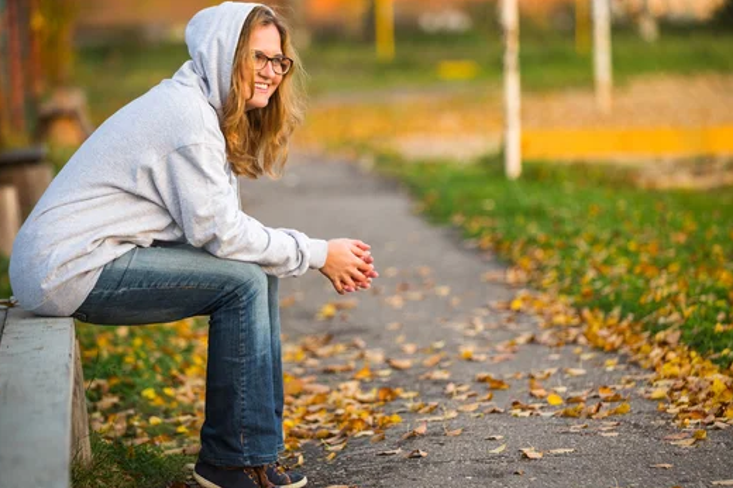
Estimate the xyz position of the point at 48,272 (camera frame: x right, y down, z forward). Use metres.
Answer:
(-1.06, 0.10, 7.21)

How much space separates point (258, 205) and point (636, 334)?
10254 mm

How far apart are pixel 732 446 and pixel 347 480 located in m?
1.45

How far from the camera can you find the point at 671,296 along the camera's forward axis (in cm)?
1200

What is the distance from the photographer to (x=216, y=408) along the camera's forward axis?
7.60m

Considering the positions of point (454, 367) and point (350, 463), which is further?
point (454, 367)

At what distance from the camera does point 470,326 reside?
12.8m

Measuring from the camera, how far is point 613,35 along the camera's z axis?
2446 inches

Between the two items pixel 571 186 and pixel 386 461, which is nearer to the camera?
pixel 386 461

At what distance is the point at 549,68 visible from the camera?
160 ft

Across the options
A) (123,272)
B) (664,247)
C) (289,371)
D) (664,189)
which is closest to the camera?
(123,272)

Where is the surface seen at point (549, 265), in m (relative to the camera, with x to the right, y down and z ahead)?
(1.26, 0.15, 14.95)

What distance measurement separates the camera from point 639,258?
14355 millimetres

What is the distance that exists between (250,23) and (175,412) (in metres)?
3.28

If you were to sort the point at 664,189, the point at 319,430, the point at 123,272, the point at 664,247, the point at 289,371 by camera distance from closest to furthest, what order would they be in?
the point at 123,272 → the point at 319,430 → the point at 289,371 → the point at 664,247 → the point at 664,189

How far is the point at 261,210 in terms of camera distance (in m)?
20.6

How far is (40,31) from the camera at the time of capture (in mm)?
36426

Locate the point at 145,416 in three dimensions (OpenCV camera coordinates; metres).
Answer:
(-1.05, 0.82, 10.32)

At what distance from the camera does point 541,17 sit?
65221 mm

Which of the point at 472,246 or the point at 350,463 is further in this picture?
the point at 472,246

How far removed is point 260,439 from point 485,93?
34835 mm

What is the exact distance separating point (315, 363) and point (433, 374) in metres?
1.26

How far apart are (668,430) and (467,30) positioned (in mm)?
56773
